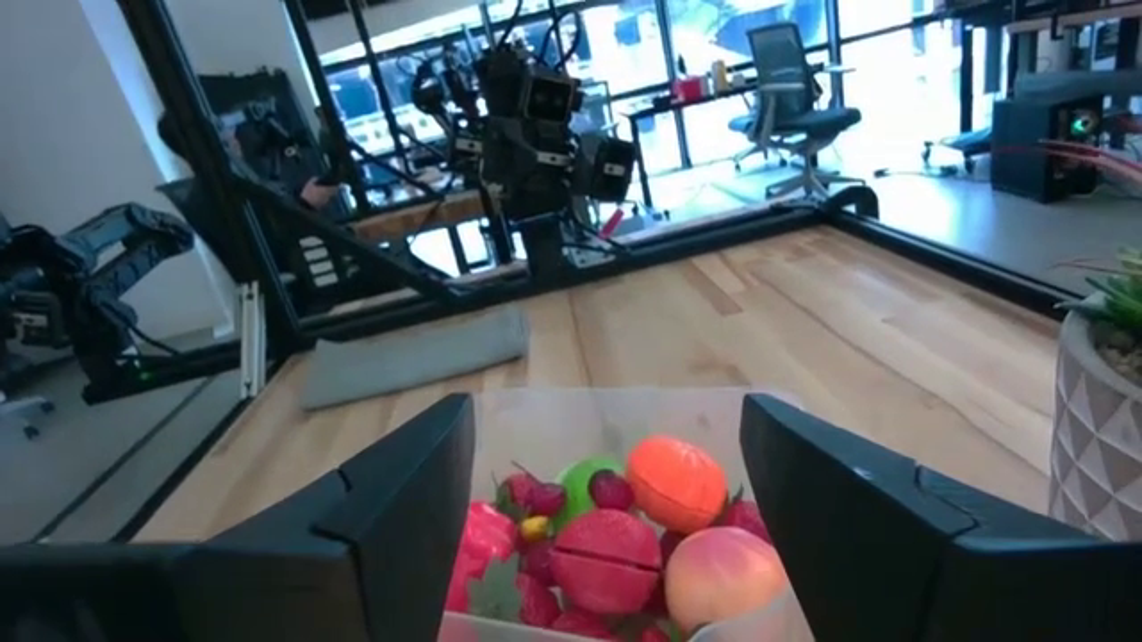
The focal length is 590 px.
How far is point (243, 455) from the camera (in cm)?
52.2
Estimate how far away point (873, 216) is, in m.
0.74
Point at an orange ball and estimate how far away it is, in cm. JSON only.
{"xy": [675, 480], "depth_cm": 28.7}
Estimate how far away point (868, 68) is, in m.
3.67
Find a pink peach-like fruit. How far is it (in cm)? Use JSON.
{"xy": [721, 580], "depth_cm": 23.8}
